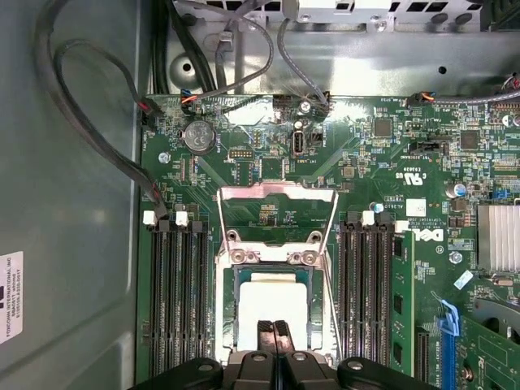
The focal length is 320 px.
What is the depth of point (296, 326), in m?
0.202
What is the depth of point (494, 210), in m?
0.203
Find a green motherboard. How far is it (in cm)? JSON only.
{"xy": [403, 178], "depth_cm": 21.3}
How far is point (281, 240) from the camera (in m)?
0.213
